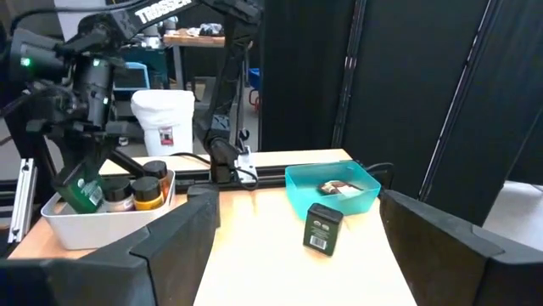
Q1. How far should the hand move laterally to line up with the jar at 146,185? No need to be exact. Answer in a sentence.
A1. The left/right displacement of the jar at 146,185 relative to the tool tip is 0.22 metres to the left.

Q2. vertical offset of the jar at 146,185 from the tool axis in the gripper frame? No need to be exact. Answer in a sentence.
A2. The up/down move of the end effector in its own frame that lines it up with the jar at 146,185 is 0.15 metres down.

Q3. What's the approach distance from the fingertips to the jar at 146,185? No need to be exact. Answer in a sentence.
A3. The forward distance from the fingertips along the tool axis to the jar at 146,185 is 0.31 metres.

